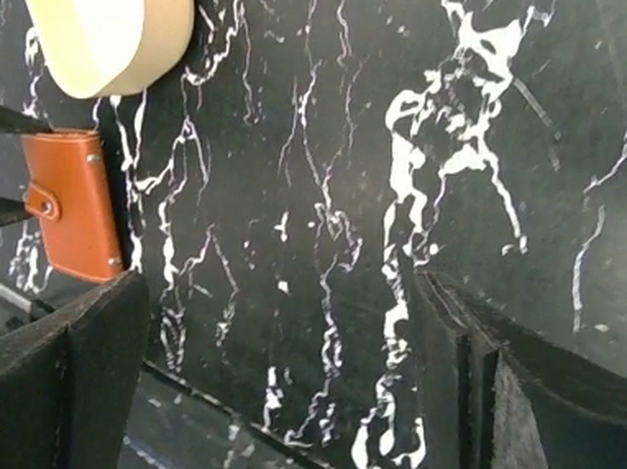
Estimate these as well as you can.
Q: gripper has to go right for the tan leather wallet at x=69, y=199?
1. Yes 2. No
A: 2.
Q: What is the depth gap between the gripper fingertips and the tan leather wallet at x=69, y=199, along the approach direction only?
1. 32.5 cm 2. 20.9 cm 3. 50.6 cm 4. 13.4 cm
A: 2.
